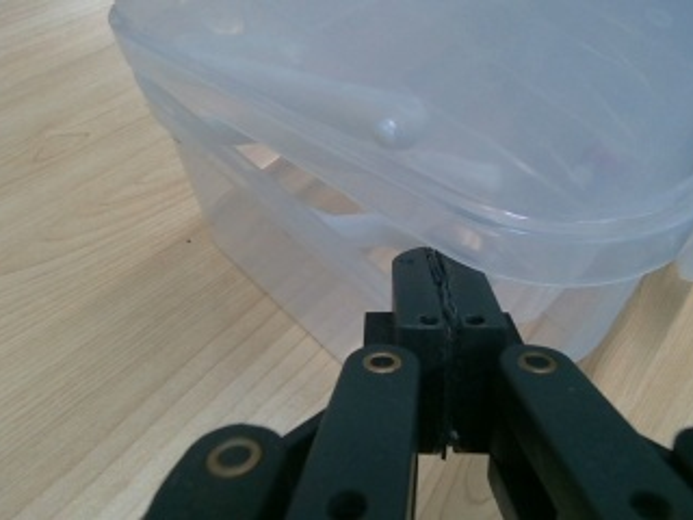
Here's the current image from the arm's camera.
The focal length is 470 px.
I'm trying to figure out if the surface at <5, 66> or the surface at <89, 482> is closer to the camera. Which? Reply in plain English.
The surface at <89, 482>, it seems.
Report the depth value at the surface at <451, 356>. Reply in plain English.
That's 8 centimetres.
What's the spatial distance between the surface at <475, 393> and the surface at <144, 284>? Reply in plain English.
The distance is about 20 centimetres.
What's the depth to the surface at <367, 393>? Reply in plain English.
Somewhere near 7 centimetres.
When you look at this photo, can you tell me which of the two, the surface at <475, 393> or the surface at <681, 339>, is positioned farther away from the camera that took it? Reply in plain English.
The surface at <681, 339> is the more distant one.
